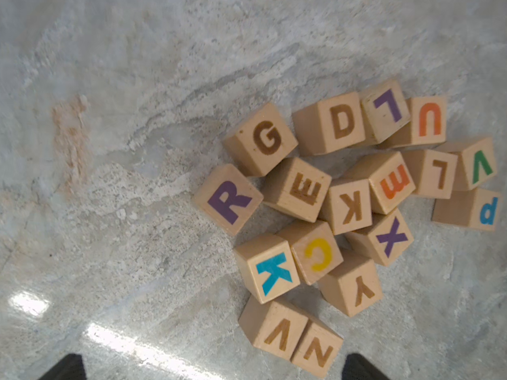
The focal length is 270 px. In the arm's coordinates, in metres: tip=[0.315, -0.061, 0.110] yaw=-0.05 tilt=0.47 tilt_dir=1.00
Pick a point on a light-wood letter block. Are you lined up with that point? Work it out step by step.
Light-wood letter block: at (262, 141)
Going straight down, the gripper lands at: (181, 280)
Offset right in the image: about 0.044 m
Offset up in the image: about 0.083 m
Image right, in the arm's axes = (cos(yaw), sin(yaw)) = (cos(-0.05), sin(-0.05)) = (0.999, -0.050)
Image up, in the arm's axes = (-sin(yaw), cos(yaw)) = (0.050, 0.999)
Move = offset right * image right + offset up * image up = 0.044 * (0.999, -0.050) + 0.083 * (0.050, 0.999) = (0.048, 0.081) m
Target = tip + move = (0.315, -0.061) + (0.048, 0.081) = (0.363, 0.020) m
Distance to move = sqrt(0.048^2 + 0.081^2) = 0.094 m
Lined up (within 0.02 m)? 0.094 >= 0.02, so no
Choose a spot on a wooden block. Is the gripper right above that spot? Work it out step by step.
Wooden block: at (294, 190)
Going straight down, the gripper lands at: (181, 280)
Offset right in the image: about 0.066 m
Offset up in the image: about 0.057 m
Image right, in the arm's axes = (cos(yaw), sin(yaw)) = (cos(-0.05), sin(-0.05)) = (0.999, -0.050)
Image up, in the arm's axes = (-sin(yaw), cos(yaw)) = (0.050, 0.999)
Move = offset right * image right + offset up * image up = 0.066 * (0.999, -0.050) + 0.057 * (0.050, 0.999) = (0.069, 0.054) m
Target = tip + move = (0.315, -0.061) + (0.069, 0.054) = (0.384, -0.007) m
Distance to move = sqrt(0.069^2 + 0.054^2) = 0.088 m
Lined up (within 0.02 m)? 0.088 >= 0.02, so no
